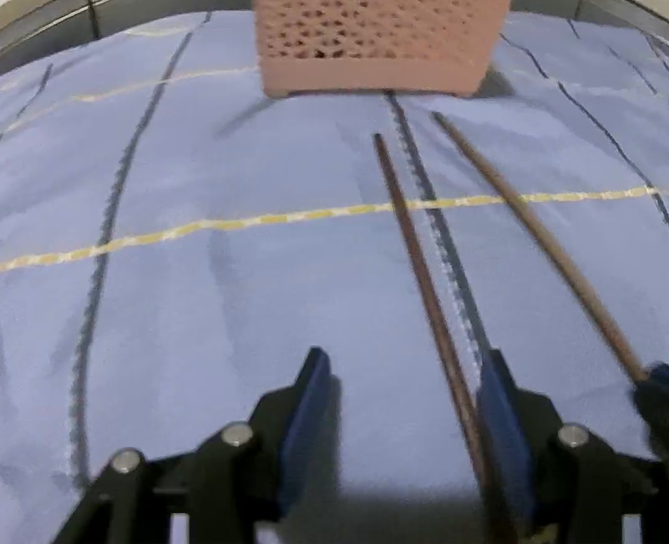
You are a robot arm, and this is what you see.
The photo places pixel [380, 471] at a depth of 12.0 cm.
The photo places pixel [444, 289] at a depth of 15.9 cm.
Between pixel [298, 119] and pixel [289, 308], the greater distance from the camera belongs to pixel [298, 119].
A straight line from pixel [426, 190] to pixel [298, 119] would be 9.1 cm long.
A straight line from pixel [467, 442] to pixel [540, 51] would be 39.2 cm long.
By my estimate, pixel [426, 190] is 19.1 cm from the camera.
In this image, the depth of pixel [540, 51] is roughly 32.3 cm.
